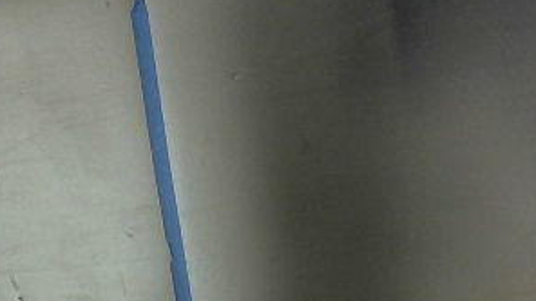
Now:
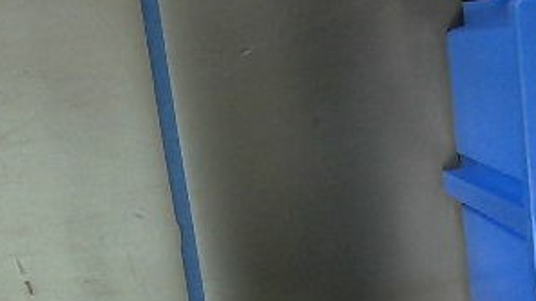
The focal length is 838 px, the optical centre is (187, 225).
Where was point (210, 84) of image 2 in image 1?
[202, 108]
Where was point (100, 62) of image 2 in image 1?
[93, 85]
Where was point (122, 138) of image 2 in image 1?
[114, 160]
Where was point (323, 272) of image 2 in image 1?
[313, 294]
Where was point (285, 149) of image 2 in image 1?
[276, 173]
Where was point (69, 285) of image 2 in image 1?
out of view
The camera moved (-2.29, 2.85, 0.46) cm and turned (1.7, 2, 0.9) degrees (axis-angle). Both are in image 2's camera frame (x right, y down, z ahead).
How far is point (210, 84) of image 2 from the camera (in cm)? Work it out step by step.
Match in image 1: (202, 108)
Lens distortion: small
Without the rotation = (202, 108) rotated by (-1.7, -2, -0.9) degrees = (171, 133)
Shift in y = 133 - 84 = 49 px
Pixels from centre = 133 - 225 = -92 px
Depth = (focal length * move down - pixels from centre * move ahead) / shift = (838 * 2.85 - (-92) * 0.46) / 49 = (2388.3 - (-42.32)) / 49 = 2430.62 / 49 = 49.6 cm
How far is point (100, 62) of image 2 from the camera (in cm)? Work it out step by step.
Match in image 1: (93, 85)
Lens distortion: small
Without the rotation = (93, 85) rotated by (-1.7, -2, -0.9) degrees = (62, 112)
Shift in y = 112 - 62 = 50 px
Pixels from centre = 112 - 225 = -113 px
Depth = (focal length * move down - pixels from centre * move ahead) / shift = (838 * 2.85 - (-113) * 0.46) / 50 = (2388.3 - (-51.98)) / 50 = 2440.28 / 50 = 48.8 cm
